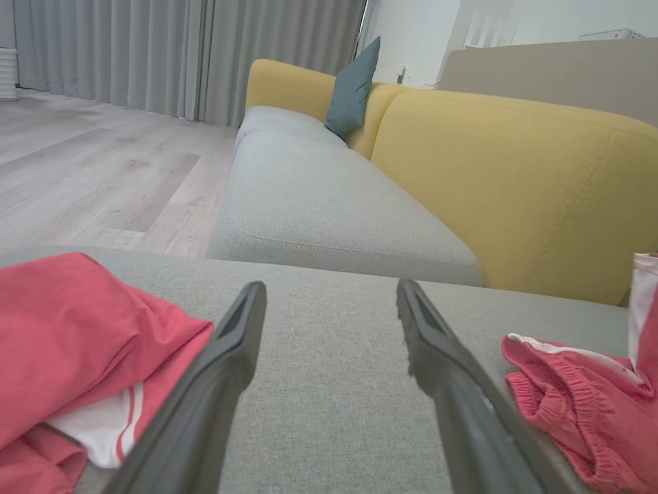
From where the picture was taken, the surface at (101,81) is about 3.07 metres away.
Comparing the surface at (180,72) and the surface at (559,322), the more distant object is the surface at (180,72).
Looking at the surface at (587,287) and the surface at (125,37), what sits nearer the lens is the surface at (587,287).
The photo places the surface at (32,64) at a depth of 2.92 metres.
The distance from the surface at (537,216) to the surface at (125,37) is 3.68 metres.
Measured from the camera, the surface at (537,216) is 0.65 metres away.
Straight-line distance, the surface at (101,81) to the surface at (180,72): 0.72 metres.
